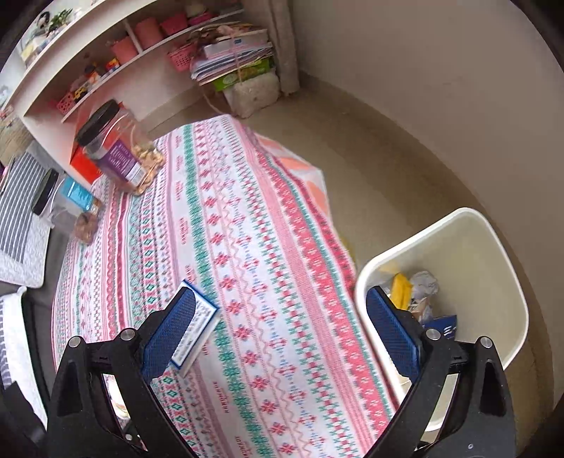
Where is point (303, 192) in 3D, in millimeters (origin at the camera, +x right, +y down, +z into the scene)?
(28, -49, 279)

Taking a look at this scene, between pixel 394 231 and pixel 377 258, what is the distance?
0.333 metres

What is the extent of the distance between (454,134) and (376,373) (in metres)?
0.534

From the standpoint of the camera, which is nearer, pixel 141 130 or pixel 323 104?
pixel 141 130

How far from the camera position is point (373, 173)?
1.876ft

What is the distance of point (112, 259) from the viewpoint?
279 mm

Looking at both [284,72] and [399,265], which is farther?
[284,72]

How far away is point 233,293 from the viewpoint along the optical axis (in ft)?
0.728

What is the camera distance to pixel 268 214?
0.848 ft

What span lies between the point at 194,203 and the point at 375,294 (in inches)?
10.30

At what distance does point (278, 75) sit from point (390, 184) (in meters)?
0.611

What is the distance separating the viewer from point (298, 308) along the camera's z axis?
203mm

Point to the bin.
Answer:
[469,254]

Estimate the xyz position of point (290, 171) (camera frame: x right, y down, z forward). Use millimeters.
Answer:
(14, -91, 328)

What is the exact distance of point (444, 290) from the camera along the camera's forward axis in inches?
12.49

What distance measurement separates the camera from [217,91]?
696 millimetres

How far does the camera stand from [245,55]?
1.947ft

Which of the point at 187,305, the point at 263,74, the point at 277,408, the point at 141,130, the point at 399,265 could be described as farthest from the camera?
the point at 263,74
